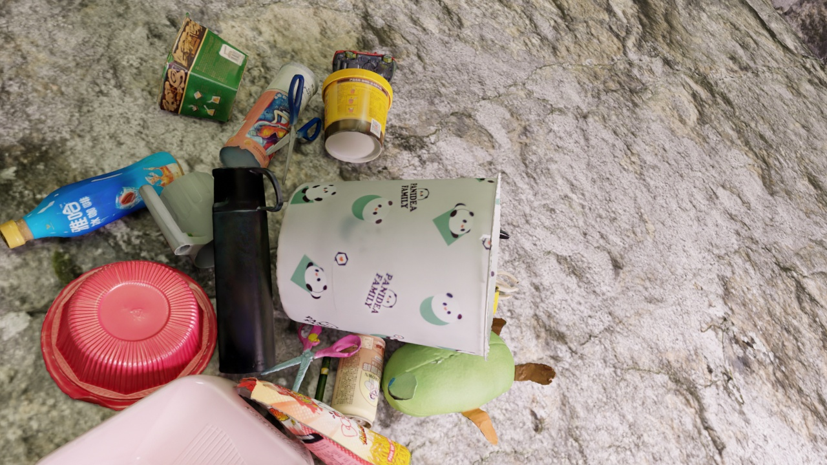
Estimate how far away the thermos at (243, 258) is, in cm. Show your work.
Edges: (247, 168), (247, 373)
Physical size across the line of sight ≈ 24.7 cm
Apparent size = 373 - 168 = 205 px
Focal length ≈ 590 px
Distance = focal length * physical size / apparent size = 590 * 24.7 / 205 = 71.1 cm
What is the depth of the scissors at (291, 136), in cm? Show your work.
Edges: (298, 73), (282, 186)
Physical size across the line of sight ≈ 17.8 cm
Apparent size = sqrt((298 - 282)^2 + (186 - 73)^2) = 114 px
Distance = focal length * physical size / apparent size = 590 * 17.8 / 114 = 92.1 cm
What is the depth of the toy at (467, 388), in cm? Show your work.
Edges: (502, 319), (414, 417)
Physical size across the line of sight ≈ 18.0 cm
Apparent size = sqrt((502 - 414)^2 + (417 - 319)^2) = 132 px
Distance = focal length * physical size / apparent size = 590 * 18.0 / 132 = 80.5 cm
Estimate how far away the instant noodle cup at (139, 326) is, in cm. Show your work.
Edges: (40, 335), (216, 335)
Physical size across the line of sight ≈ 20.6 cm
Apparent size = 216 - 40 = 176 px
Distance = focal length * physical size / apparent size = 590 * 20.6 / 176 = 69.1 cm
